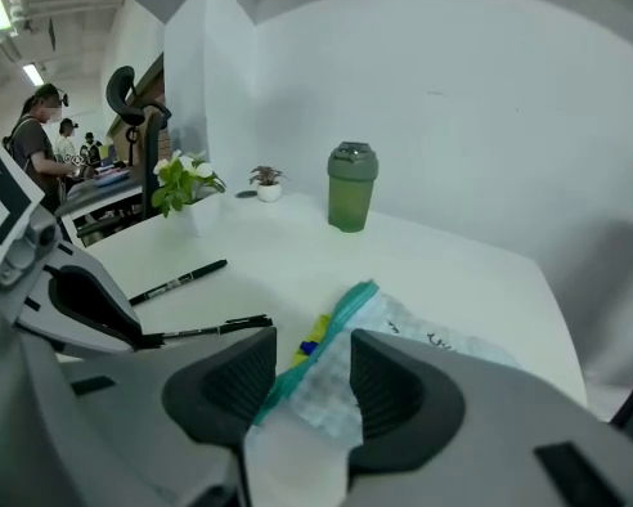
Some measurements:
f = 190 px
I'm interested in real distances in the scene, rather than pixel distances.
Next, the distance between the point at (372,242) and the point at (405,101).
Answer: about 34.2 centimeters
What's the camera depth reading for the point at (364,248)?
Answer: about 31.0 centimeters
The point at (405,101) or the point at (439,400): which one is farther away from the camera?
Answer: the point at (405,101)
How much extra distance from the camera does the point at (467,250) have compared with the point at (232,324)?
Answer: about 13.4 centimeters
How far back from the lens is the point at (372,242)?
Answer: about 32.5 centimeters
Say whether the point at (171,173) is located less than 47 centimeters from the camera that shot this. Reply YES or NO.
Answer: YES
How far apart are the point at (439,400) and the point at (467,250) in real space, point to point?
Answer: about 36.4 centimeters
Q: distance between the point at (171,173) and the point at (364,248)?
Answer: about 32.8 centimeters
